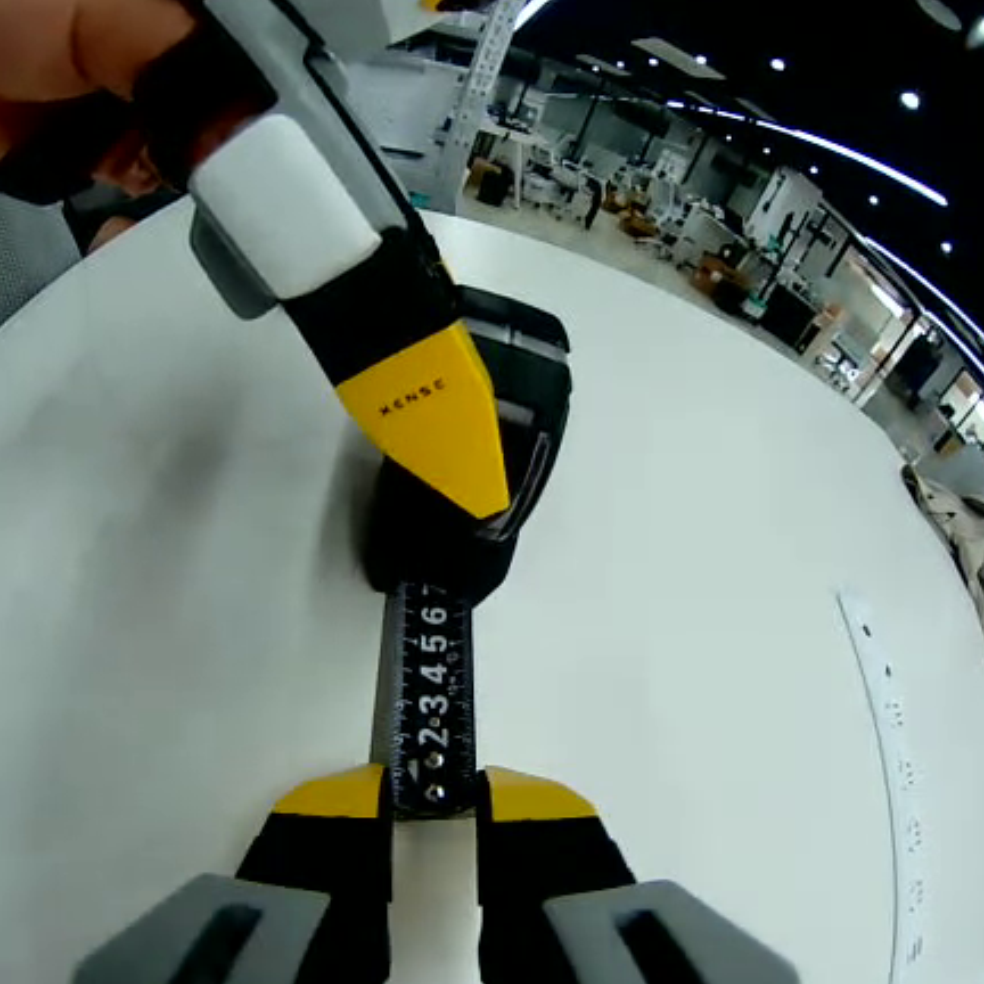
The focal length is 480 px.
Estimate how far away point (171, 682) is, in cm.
12.4
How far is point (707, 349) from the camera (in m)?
0.412
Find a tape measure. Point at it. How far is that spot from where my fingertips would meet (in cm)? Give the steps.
Where the fingertips would meet: at (453, 762), depth ≈ 12.5 cm
Tape measure: at (433, 718), depth ≈ 11.9 cm
Forward = object depth − fingertip depth = 11.9 − 12.5 = -0.6 cm
Right of the fingertips ≈ -0.5 cm
Down from the fingertips ≈ -1.6 cm
Straight-line distance = √(forward² + right² + down²) = √((-0.6)² + (-0.5)² + (-1.6)²) = 1.8 cm
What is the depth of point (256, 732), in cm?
12.3
